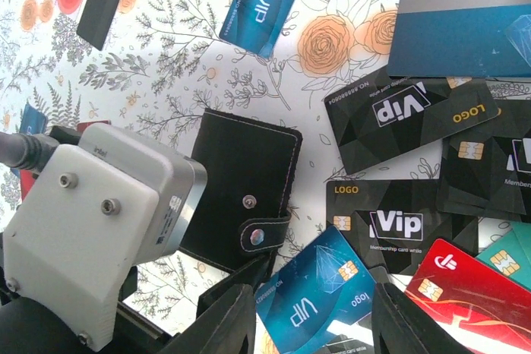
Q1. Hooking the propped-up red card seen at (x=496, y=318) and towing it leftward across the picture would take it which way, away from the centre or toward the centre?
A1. toward the centre

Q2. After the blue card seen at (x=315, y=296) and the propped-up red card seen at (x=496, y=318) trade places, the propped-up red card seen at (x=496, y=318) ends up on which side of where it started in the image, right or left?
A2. left

